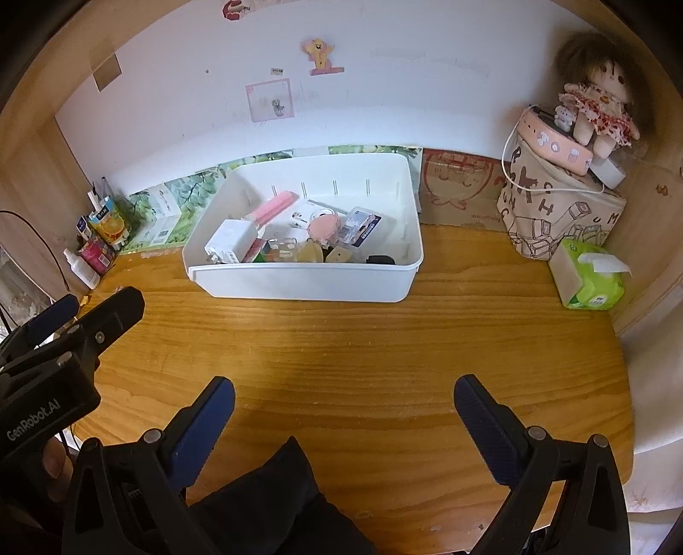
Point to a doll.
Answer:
[598,107]

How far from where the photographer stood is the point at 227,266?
11.20 inches

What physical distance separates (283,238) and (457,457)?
1.239 ft

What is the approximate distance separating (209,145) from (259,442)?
1.575 feet

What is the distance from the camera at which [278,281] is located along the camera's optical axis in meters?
0.309

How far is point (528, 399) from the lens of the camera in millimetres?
252

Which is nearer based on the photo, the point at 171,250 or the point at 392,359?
the point at 392,359

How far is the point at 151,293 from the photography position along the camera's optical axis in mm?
392

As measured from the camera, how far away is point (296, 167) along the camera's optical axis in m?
0.412

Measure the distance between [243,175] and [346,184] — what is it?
0.631 ft

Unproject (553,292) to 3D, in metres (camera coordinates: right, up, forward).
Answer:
(0.328, 0.015, 0.323)

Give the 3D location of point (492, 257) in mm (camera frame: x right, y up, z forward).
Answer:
(231, 69, 365)

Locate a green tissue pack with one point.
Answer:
(591, 278)

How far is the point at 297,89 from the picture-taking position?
0.293 meters

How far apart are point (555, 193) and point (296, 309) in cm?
39.4

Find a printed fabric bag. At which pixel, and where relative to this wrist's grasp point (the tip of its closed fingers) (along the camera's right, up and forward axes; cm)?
(555, 214), offset (29.8, 16.1, 14.3)

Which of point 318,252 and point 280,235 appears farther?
point 280,235

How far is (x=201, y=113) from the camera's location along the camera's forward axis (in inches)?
12.20

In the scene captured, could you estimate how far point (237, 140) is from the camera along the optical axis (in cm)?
36.7

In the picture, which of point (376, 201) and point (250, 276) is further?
point (376, 201)
